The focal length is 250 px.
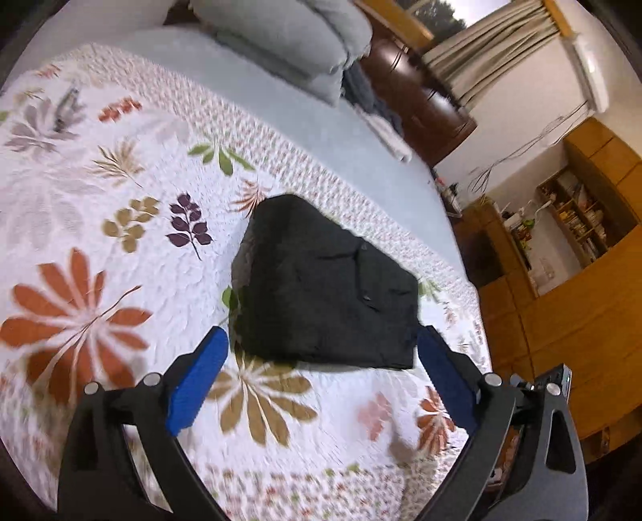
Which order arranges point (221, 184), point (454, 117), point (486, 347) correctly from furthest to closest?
point (454, 117) → point (486, 347) → point (221, 184)

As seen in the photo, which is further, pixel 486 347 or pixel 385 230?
pixel 486 347

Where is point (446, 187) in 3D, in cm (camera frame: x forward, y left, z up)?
(190.9, -109.0, 67.0)

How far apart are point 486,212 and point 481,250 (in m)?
0.38

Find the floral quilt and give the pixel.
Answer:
(100, 249)

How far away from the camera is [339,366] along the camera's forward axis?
1.135ft

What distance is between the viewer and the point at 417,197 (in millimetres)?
1056

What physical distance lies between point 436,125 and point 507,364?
1.84m

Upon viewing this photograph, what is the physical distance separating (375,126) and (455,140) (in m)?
0.95

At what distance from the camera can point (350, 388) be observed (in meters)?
0.33

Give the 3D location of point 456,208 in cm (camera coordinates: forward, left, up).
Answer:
(183.3, -113.5, 46.6)

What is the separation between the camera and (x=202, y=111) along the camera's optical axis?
0.42 metres

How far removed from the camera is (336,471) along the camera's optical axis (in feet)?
0.81

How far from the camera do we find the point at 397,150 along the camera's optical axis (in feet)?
3.71

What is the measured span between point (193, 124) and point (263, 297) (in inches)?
15.55

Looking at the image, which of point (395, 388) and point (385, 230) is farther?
point (385, 230)

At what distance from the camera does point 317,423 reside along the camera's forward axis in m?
0.28

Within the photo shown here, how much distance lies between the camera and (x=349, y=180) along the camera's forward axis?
690 millimetres
